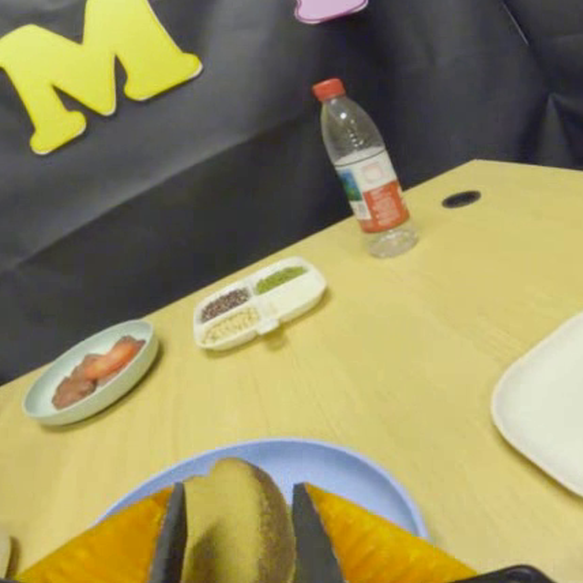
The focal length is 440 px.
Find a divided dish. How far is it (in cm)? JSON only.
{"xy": [260, 303], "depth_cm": 50.9}
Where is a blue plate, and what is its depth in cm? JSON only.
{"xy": [360, 477], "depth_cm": 20.6}
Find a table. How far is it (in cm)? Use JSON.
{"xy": [455, 341], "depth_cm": 31.4}
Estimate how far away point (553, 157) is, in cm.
76.3
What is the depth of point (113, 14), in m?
0.625
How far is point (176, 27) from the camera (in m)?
0.651
